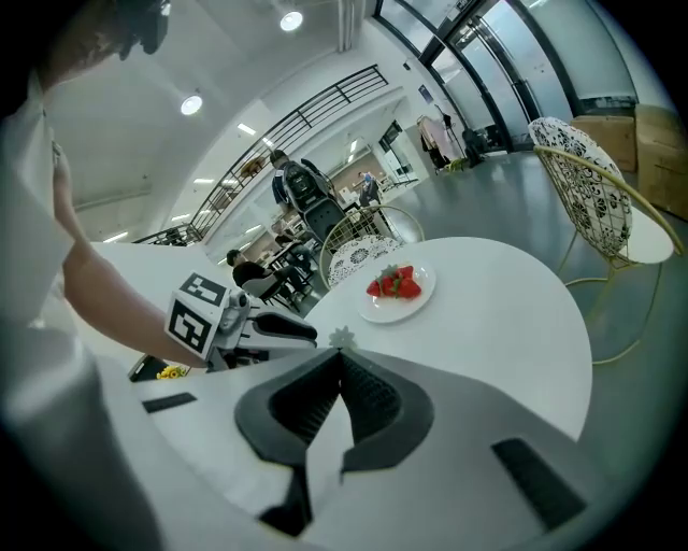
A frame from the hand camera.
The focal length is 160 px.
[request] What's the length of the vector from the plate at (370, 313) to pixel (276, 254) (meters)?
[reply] approx. 2.800 m
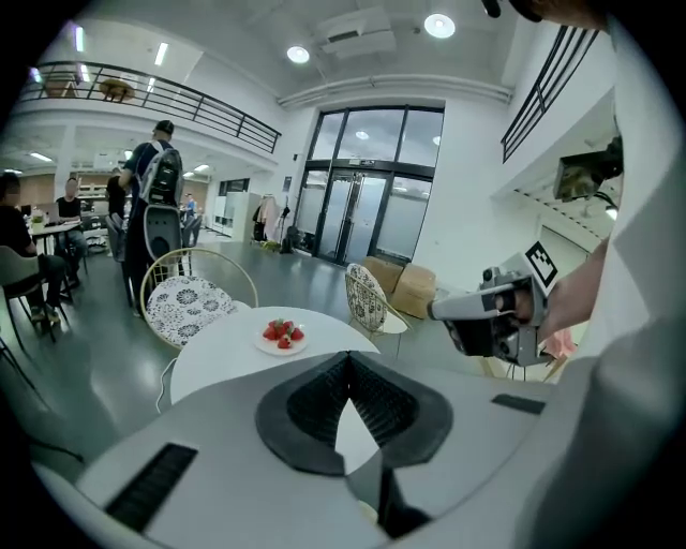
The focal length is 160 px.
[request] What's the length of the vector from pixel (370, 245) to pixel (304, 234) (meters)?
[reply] approx. 1.789 m
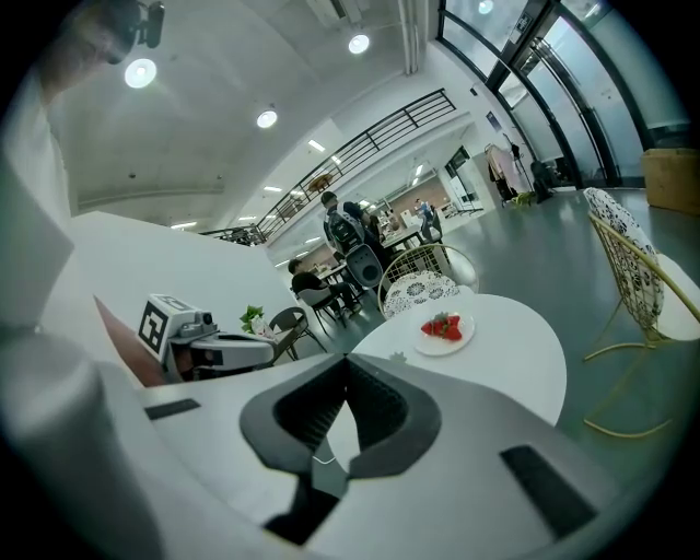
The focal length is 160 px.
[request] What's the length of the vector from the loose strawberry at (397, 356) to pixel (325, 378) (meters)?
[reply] approx. 0.308 m
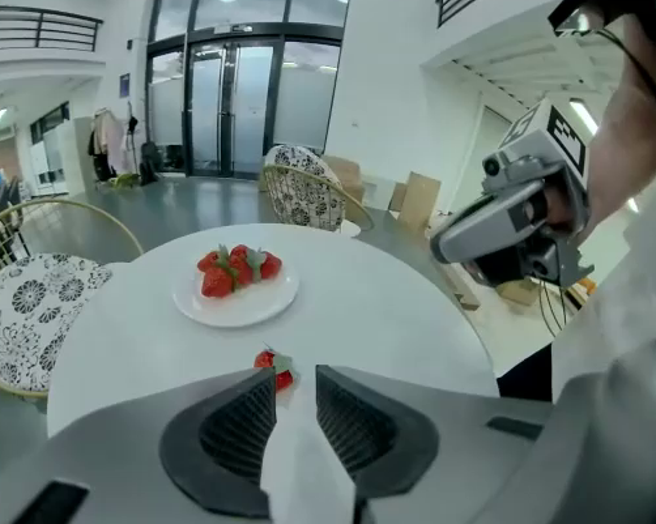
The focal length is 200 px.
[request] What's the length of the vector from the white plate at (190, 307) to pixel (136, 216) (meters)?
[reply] approx. 2.668 m
